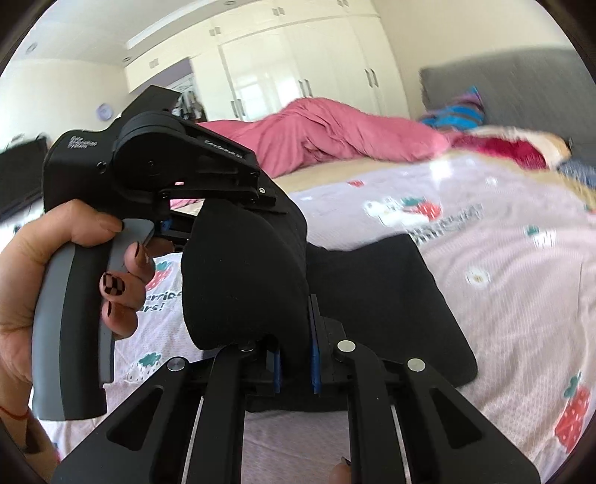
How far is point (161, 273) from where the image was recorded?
447 mm

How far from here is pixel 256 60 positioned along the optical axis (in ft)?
6.345

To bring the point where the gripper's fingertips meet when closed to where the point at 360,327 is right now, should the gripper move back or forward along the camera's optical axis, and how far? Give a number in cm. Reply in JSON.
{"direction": "forward", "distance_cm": 6.7}

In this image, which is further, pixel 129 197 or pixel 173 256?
pixel 173 256

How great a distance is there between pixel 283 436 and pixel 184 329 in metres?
0.212

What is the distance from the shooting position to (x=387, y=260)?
0.886ft

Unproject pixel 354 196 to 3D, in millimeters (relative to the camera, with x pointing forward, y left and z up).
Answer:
(524, -137, 114)

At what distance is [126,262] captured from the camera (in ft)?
0.270

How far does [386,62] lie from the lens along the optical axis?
190.0 centimetres

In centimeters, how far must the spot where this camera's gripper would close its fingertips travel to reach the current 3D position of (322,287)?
13.8

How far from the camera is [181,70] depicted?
2.101 meters

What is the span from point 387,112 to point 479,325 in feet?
9.172

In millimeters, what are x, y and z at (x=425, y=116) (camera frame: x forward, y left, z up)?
(1216, -891, 883)

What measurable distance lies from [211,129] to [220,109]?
54.37 inches

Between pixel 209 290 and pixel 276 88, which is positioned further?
pixel 276 88

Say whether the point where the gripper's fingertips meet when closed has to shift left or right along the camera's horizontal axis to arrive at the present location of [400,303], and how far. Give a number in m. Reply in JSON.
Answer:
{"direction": "right", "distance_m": 0.103}

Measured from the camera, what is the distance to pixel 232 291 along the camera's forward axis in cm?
7.9

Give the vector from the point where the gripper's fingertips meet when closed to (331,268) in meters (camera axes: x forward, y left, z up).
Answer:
(0.163, -0.044, 0.005)

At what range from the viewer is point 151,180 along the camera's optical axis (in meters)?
0.088

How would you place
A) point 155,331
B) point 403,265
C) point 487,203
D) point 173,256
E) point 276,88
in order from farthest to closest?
point 276,88 → point 173,256 → point 487,203 → point 155,331 → point 403,265

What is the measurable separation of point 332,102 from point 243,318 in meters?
1.338

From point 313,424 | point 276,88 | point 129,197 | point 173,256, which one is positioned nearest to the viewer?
point 129,197

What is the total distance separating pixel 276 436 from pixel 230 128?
1.440 meters

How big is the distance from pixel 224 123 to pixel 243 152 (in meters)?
1.398

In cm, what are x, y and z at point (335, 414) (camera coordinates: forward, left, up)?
(13.7, -3.0, -13.0)

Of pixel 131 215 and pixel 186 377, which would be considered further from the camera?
pixel 131 215

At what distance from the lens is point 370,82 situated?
205.1 centimetres
